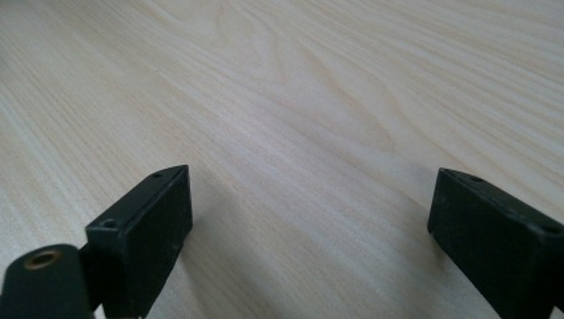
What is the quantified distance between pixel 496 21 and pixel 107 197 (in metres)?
0.206

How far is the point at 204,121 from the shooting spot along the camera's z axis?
0.123 m

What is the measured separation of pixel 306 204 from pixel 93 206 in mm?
77

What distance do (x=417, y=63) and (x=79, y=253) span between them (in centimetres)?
14.9

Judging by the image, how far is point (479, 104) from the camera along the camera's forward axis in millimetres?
127

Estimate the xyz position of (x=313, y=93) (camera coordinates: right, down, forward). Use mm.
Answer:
(14, -29, 130)

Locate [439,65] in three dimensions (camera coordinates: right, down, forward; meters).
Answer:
(0.076, -0.045, 0.139)

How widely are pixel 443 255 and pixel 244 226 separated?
6.8cm

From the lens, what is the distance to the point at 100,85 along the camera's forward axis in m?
0.132

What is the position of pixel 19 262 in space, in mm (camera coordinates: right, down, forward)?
(-49, 19, 53)

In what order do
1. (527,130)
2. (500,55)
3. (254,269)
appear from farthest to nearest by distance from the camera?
(500,55) > (527,130) > (254,269)

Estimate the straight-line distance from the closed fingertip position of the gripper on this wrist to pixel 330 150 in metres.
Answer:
0.015

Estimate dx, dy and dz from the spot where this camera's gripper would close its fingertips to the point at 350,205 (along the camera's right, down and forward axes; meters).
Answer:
(0.016, 0.010, -0.007)

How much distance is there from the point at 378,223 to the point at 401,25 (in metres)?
0.110

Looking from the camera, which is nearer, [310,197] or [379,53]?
[310,197]

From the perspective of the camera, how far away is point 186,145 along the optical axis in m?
0.117

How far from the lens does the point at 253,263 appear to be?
3.76 inches

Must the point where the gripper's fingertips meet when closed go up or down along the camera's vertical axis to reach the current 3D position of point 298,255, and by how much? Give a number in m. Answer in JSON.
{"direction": "down", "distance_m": 0.026}

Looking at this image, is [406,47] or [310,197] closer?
[310,197]

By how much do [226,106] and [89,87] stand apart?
6.5cm

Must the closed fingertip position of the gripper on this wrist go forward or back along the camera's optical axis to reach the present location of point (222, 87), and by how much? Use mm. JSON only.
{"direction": "forward", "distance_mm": 19}

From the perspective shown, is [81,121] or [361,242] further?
[81,121]

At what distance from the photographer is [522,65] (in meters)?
0.139

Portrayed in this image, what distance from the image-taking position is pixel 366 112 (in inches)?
4.92

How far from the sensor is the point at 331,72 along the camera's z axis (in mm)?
136

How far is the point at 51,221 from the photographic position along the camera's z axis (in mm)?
102

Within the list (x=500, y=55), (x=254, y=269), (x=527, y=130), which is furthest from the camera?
(x=500, y=55)
